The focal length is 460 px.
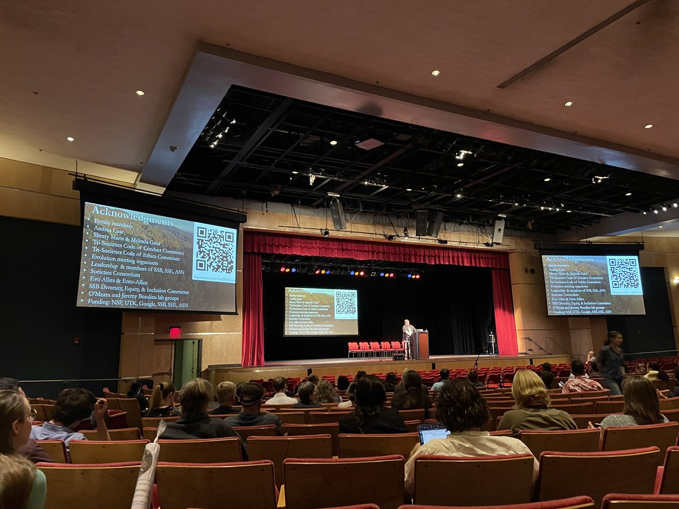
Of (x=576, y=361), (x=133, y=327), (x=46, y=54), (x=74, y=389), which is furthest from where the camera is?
(x=133, y=327)

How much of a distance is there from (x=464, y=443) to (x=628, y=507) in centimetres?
84

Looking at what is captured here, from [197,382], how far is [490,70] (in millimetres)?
5351

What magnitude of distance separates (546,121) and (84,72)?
688cm

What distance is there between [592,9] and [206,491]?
5.69 metres

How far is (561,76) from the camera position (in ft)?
20.4

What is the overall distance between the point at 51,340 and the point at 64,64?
5.36m

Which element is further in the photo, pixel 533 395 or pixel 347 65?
pixel 347 65

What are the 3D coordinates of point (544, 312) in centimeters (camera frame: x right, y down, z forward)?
(772, 219, 1744)

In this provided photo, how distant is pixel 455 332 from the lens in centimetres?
2041

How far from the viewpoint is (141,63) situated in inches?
228

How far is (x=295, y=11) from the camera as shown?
4891 millimetres

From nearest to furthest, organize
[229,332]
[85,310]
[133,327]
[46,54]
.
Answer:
[46,54]
[85,310]
[133,327]
[229,332]

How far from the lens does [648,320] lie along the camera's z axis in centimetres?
1731

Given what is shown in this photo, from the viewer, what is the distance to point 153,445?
1778 mm

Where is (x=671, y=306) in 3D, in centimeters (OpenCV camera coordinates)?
(1267, 197, 1761)

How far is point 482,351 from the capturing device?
19.4m

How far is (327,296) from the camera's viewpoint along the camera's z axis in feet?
57.7

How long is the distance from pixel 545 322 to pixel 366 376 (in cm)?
1609

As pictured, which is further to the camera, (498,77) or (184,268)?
(184,268)

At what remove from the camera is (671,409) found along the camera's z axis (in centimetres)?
432

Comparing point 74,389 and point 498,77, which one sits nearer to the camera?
point 74,389

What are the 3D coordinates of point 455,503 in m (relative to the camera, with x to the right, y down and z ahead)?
(0.48, 1.02, 1.89)
